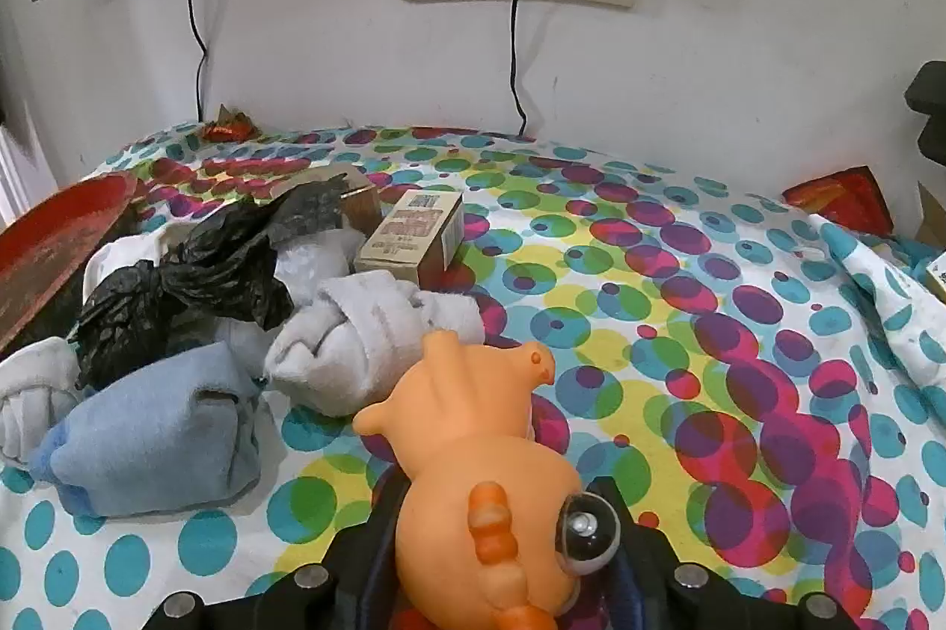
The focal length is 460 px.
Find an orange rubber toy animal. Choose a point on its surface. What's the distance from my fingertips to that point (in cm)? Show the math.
Where the fingertips would meet: at (503, 497), depth ≈ 12.9 cm
Orange rubber toy animal: at (499, 525), depth ≈ 7.5 cm
Ahead = object depth − fingertip depth = 7.5 − 12.9 = -5.4 cm
Right of the fingertips ≈ -0.1 cm
Down from the fingertips ≈ -1.0 cm
Straight-line distance = √(ahead² + right² + down²) = √((-5.4)² + (-0.1)² + (-1.0)²) = 5.5 cm
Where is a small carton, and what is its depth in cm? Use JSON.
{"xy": [416, 242], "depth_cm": 18.1}
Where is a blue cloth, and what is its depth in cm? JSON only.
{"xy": [166, 438], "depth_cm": 10.8}
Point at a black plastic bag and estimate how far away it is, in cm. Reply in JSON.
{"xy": [220, 273], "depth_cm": 13.9}
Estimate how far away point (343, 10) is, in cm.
27.6
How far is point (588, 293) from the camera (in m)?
0.203
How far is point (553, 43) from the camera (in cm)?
26.3
